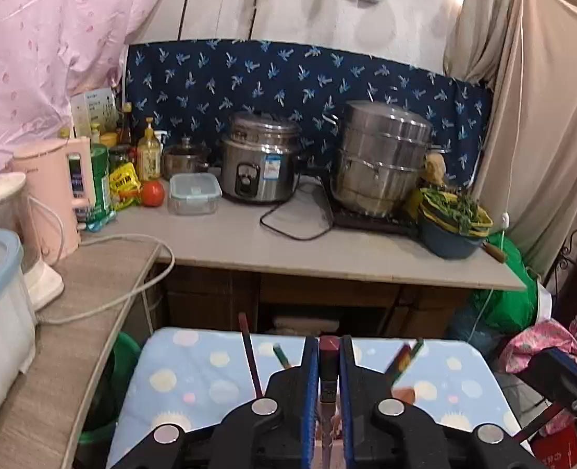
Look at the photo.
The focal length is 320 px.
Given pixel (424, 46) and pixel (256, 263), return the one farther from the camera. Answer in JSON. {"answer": "pixel (424, 46)"}
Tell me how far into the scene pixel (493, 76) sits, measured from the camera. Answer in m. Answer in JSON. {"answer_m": 0.998}
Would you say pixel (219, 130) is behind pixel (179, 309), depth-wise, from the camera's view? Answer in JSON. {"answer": true}
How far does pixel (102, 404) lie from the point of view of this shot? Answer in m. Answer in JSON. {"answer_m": 0.564}
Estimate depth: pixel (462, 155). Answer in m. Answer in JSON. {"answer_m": 1.088}
